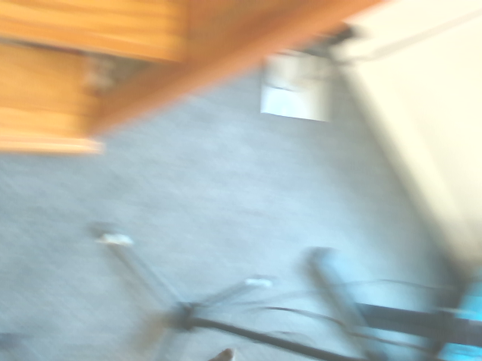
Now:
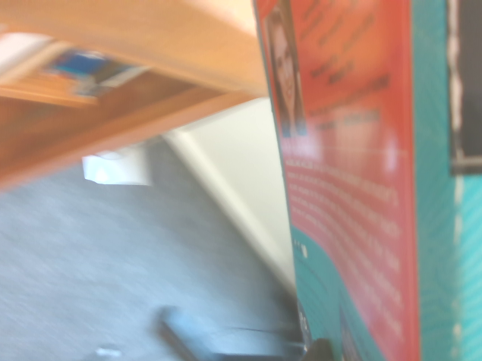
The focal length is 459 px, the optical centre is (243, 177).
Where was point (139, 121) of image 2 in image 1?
out of view
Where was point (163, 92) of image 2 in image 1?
out of view
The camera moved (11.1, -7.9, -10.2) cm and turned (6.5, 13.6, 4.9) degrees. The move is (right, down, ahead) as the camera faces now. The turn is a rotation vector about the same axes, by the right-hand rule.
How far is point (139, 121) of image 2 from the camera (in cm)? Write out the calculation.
Match in image 1: out of view, so can't triangulate
Depth ≈ 47.7 cm
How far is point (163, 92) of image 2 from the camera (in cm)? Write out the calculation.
Match in image 1: out of view, so can't triangulate
Depth ≈ 47.0 cm
